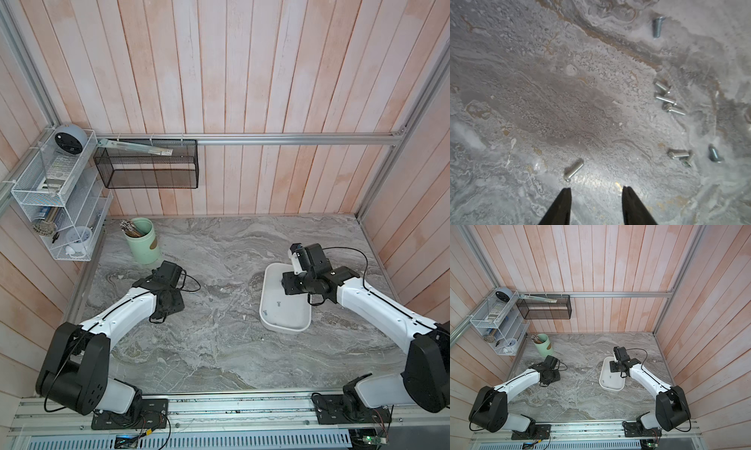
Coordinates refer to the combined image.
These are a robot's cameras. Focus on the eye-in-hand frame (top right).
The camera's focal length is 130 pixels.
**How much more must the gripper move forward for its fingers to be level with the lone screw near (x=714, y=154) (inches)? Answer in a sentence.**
The lone screw near (x=714, y=154) lies ahead of the gripper tips, along the gripper axis, by 2.1 inches.

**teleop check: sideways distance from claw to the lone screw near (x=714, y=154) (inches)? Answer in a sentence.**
To be in line with the lone screw near (x=714, y=154), the fingertips should slide 5.4 inches right.

